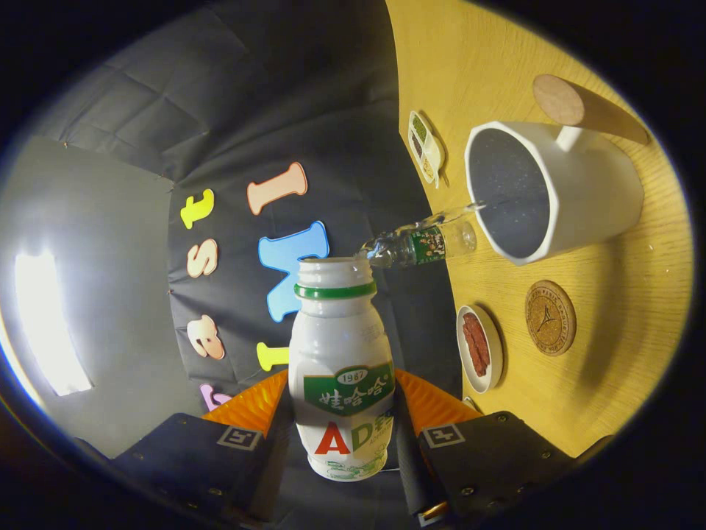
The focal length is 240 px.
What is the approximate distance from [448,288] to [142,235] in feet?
5.042

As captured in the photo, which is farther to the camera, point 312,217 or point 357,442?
point 312,217

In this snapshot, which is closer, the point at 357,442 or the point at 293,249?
the point at 357,442

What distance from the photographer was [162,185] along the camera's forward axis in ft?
3.436

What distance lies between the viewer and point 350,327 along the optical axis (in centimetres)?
9.6

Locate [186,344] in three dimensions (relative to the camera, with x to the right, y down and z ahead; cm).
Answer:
(-82.2, 44.1, 92.3)

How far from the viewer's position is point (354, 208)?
2.691 feet

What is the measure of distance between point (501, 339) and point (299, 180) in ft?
2.904

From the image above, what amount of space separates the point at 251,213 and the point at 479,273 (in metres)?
0.857

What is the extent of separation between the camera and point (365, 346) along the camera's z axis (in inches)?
3.80

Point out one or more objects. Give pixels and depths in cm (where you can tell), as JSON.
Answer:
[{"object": "compartment tray", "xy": [425, 146], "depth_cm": 49.7}, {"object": "cork-topped wooden cylinder", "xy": [578, 107]}, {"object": "round cork coaster", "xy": [550, 317]}, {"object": "white cup", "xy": [585, 191]}, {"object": "white juice bottle", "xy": [345, 346], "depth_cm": 9.4}, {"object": "yellow wooden table", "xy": [611, 383]}]

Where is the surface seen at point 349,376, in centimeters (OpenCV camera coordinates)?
(-0.1, 5.3, 9.1)

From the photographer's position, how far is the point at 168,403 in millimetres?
1002

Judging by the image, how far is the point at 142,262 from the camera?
97.6 cm

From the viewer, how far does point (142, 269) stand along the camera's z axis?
97.6 cm

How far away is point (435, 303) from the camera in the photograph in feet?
2.343

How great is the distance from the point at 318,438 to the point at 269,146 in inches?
44.18
